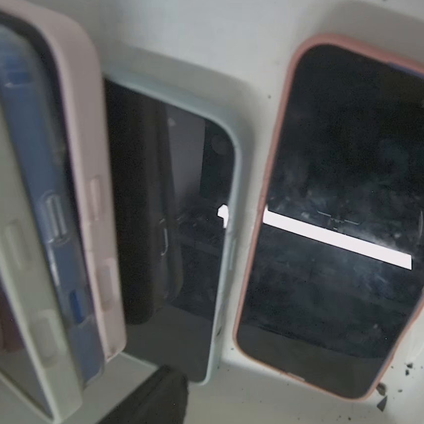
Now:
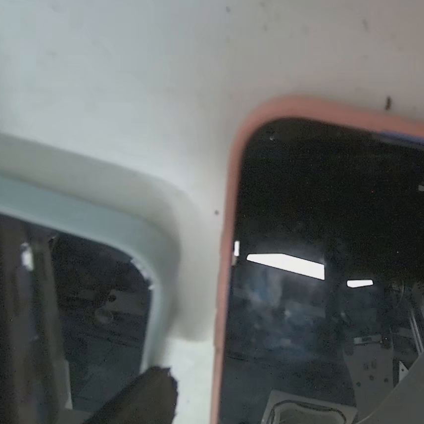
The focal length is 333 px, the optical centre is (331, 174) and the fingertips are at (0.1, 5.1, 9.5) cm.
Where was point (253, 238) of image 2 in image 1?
[294, 128]
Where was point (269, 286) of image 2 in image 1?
[300, 167]
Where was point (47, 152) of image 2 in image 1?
[171, 60]
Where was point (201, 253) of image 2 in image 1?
[260, 129]
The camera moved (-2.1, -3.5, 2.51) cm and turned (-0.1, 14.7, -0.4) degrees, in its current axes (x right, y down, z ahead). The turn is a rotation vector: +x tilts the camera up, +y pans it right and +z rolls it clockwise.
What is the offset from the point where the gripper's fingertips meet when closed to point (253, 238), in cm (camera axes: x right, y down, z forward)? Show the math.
In image 1: (294, 128)
Lens distortion: small
With the camera's turn undone = (294, 128) rotated by (0.1, -14.7, 0.4) degrees = (203, 124)
Shift in y = 124 - 238 = -114 px
Pixels from centre = 124 - 174 = -50 px
Depth = (focal length * move down - pixels from centre * move ahead) / shift = (333 * (-3.5) - (-50) * 2.51) / (-114) = (-1165.5 - (-125.5)) / (-114) = -1040 / (-114) = 9.1 cm
Right of the camera: about -2.2 cm
Down from the camera: about 1.6 cm
Offset = (right, down, depth) - fingertips = (-2.2, 1.6, 9.1) - (0.1, 5.1, 9.5) = (-2.3, -3.5, -0.4) cm
Would the fingertips close on that exact spot? no
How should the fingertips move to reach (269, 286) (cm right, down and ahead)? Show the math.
In image 1: (300, 167)
Lens distortion: small
With the camera's turn undone = (300, 167) rotated by (0.1, -14.7, 0.4) degrees = (210, 165)
Shift in y = 165 - 286 = -121 px
Pixels from centre = 165 - 174 = -9 px
Depth = (focal length * move down - pixels from centre * move ahead) / shift = (333 * (-3.5) - (-9) * 2.51) / (-121) = (-1165.5 - (-22.59)) / (-121) = -1142.91 / (-121) = 9.4 cm
Right of the camera: about -1.8 cm
Down from the camera: about 3.0 cm
Offset = (right, down, depth) - fingertips = (-1.8, 3.0, 9.4) - (0.1, 5.1, 9.5) = (-1.9, -2.1, -0.1) cm
Would the fingertips close on that exact spot? no
